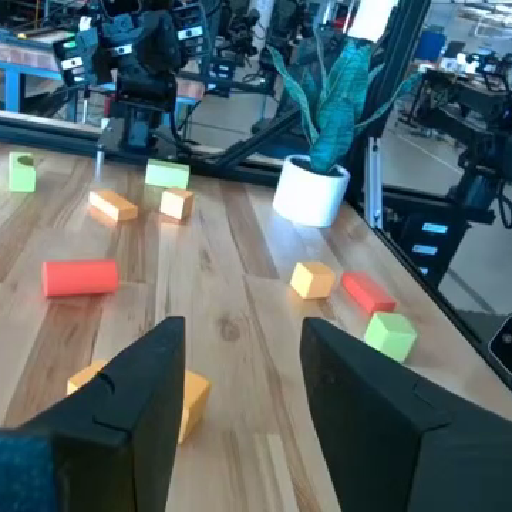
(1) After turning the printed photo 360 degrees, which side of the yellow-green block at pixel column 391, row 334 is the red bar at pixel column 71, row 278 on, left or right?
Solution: left
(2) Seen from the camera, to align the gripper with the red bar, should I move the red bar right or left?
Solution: right
